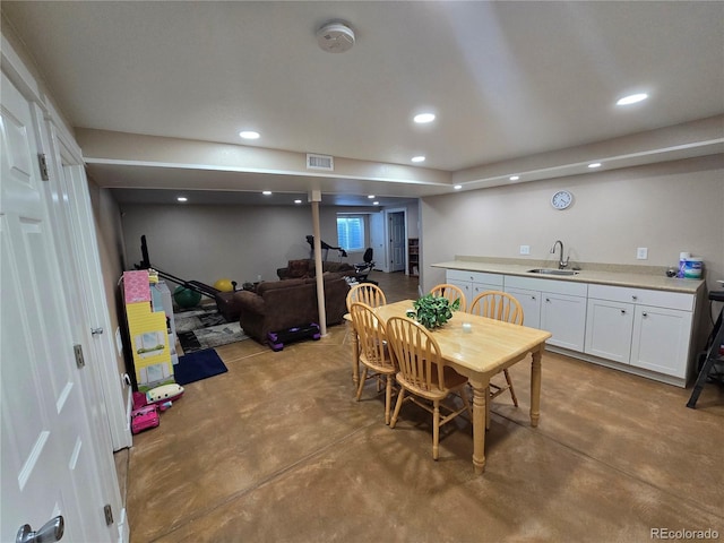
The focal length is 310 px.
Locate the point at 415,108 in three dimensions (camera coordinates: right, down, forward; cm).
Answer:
(35, -108, 202)

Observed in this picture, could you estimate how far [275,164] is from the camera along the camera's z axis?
294 centimetres

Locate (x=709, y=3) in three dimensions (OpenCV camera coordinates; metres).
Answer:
(1.31, -1.00, 1.16)

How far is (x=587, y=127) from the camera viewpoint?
8.38 feet

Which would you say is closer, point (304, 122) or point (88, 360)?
point (88, 360)

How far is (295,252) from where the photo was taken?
27.9 feet

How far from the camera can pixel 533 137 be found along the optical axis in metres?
2.79

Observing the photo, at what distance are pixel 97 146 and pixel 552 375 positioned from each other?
14.2 feet

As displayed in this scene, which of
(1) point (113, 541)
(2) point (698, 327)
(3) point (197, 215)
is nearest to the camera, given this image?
(1) point (113, 541)

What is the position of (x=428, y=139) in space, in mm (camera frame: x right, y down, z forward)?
(595, -1185, 2766)

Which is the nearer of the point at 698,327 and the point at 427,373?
the point at 427,373

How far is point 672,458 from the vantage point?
6.41ft

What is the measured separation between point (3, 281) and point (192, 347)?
3885mm

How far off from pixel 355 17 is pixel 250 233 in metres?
7.20

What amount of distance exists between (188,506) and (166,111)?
93.2 inches

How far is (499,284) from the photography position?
3.95m

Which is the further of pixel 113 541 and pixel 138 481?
pixel 138 481

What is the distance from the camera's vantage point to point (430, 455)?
2068mm

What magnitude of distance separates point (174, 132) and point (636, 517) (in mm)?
3739

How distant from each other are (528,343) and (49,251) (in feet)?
8.21

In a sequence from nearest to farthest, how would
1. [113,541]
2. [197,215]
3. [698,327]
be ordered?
[113,541], [698,327], [197,215]

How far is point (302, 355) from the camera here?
3818mm

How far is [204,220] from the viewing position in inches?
283
